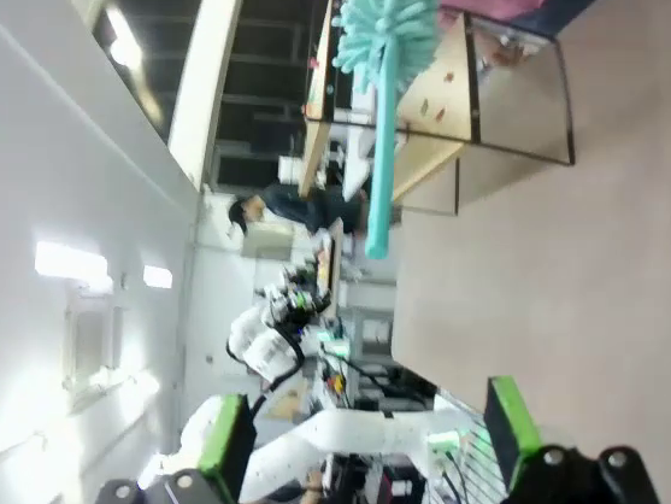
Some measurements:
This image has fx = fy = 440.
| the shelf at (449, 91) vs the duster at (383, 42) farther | The shelf. |
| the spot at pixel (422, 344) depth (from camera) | 1013 mm. |
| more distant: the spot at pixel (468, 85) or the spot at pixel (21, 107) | The spot at pixel (21, 107). |
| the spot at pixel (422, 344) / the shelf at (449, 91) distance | 636 mm. |
